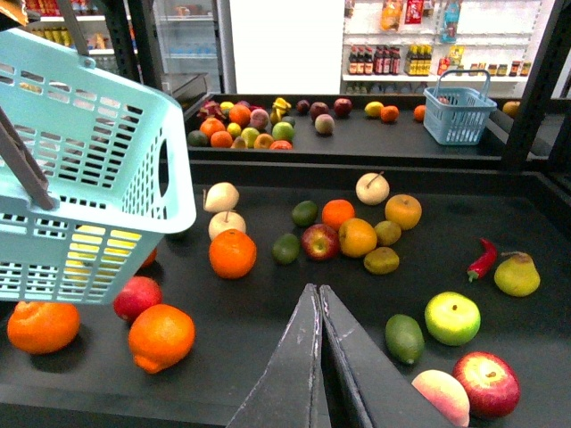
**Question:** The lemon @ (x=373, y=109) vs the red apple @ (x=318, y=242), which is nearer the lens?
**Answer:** red apple

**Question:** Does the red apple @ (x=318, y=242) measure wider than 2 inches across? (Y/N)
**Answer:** Y

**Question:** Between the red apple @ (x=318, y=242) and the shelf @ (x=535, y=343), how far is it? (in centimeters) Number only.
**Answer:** 41.9

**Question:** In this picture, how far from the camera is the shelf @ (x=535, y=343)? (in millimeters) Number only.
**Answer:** 592

